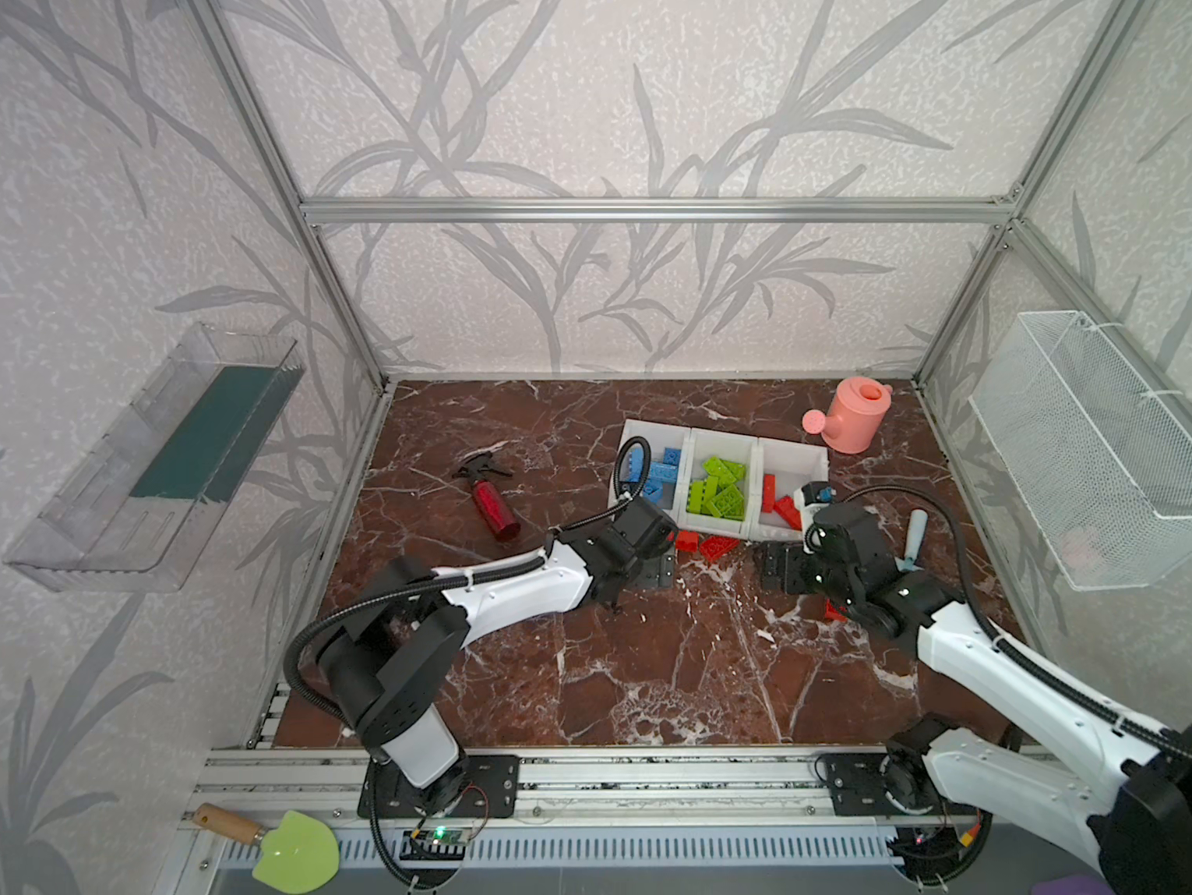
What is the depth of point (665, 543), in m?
0.830
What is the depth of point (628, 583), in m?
0.809
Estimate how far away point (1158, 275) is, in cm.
73.5
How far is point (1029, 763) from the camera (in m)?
0.556
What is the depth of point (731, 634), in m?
0.884
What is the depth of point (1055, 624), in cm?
90.9
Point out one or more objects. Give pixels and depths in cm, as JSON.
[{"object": "red lego by bin", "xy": [713, 549], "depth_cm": 95.3}, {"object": "green lego", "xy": [711, 506], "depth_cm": 96.8}, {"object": "green lego", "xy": [730, 503], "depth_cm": 98.2}, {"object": "green lego", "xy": [715, 466], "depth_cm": 105.8}, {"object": "red lego", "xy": [769, 488], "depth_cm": 101.4}, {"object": "green lego near bottle", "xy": [696, 489], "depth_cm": 101.7}]
